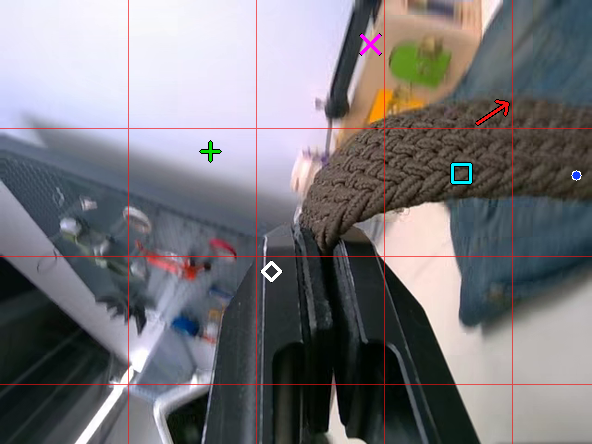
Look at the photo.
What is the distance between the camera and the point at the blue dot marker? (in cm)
approx. 6.6 centimeters
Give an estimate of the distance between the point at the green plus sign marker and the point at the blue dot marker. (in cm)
approx. 90.8 centimeters
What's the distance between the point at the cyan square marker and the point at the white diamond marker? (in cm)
approx. 4.1 centimeters
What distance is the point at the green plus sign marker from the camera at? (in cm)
approx. 91.7 centimeters
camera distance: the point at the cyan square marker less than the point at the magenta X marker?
yes
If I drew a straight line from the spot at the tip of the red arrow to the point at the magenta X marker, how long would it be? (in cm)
approx. 46.0 centimeters
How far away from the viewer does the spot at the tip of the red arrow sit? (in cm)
approx. 7.2 centimeters
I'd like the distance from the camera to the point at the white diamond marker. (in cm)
approx. 6.7 centimeters
